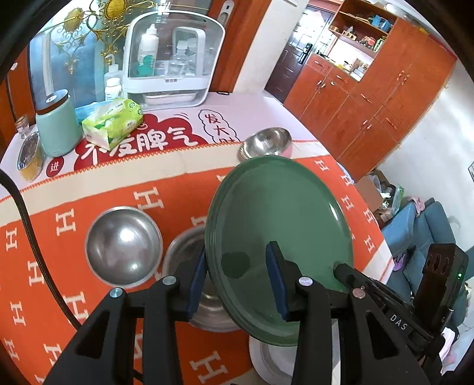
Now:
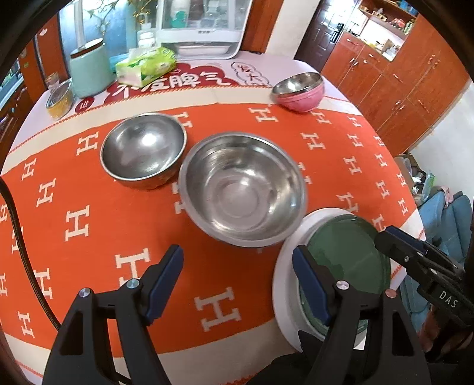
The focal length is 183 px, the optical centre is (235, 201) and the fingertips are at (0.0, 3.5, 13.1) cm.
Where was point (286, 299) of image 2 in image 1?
[261, 355]
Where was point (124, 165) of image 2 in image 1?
[110, 266]
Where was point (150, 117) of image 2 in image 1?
[124, 213]
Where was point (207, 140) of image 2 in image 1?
[181, 238]
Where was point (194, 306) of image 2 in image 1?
[191, 367]
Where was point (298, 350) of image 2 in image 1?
out of view
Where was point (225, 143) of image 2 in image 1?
[198, 239]
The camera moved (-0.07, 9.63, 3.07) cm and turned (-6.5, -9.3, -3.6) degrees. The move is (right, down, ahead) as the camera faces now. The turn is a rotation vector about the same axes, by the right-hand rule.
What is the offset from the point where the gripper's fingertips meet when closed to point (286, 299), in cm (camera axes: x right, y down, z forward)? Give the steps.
Match in image 1: (261, 355)
Lens distortion: too large to triangulate
Depth by eye: about 18.4 cm
Right of the camera: about 5.9 cm
Down from the camera: about 11.4 cm
Offset = (right, down, depth) - fingertips = (5.9, 11.4, 18.4) - (0.0, 3.5, 13.1) = (5.9, 7.9, 5.3) cm
Is that point where the fingertips would close? no
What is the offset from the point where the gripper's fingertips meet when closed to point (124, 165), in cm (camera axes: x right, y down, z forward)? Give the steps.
Match in image 1: (110, 266)
Lens distortion: too large to triangulate
Depth by eye: about 19.5 cm
Right of the camera: about -13.8 cm
Down from the camera: about -4.5 cm
Offset = (right, down, depth) - fingertips = (-13.8, -4.5, 19.5) - (0.0, 3.5, 13.1) = (-13.8, -8.0, 6.4) cm
Is that point where the fingertips would close? no
